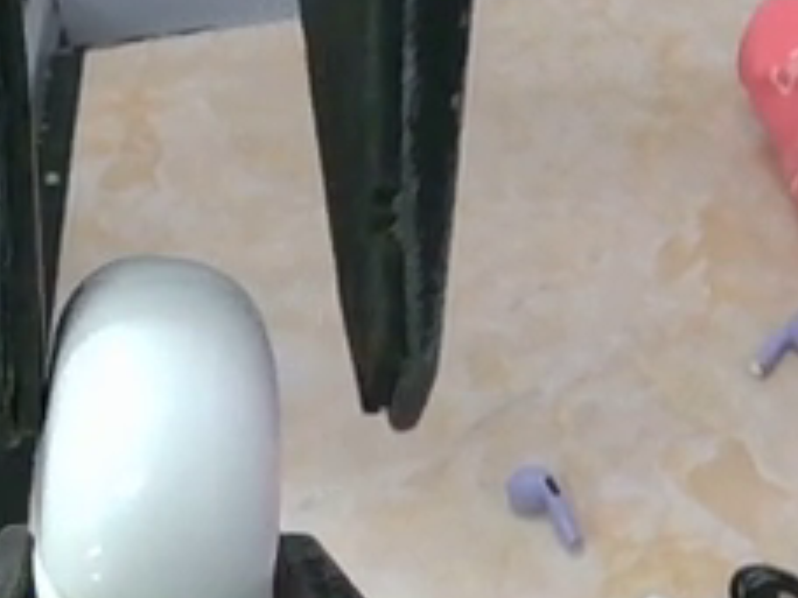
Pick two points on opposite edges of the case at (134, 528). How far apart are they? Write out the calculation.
Actual size ≈ 2.1 cm
Endpoints: (29, 528), (278, 528)
Size in pixels = 278 - 29 = 249 px
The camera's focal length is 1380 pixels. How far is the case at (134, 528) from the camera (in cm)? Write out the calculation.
Depth = focal length × actual size / size in pixels = 1380 × 2.1 / 249 = 11.6 cm
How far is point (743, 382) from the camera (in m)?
0.483
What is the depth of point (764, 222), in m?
0.537
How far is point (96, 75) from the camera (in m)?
0.696
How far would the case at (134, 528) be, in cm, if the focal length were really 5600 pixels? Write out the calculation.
Depth = focal length × actual size / size in pixels = 5600 × 2.1 / 249 = 47.2 cm
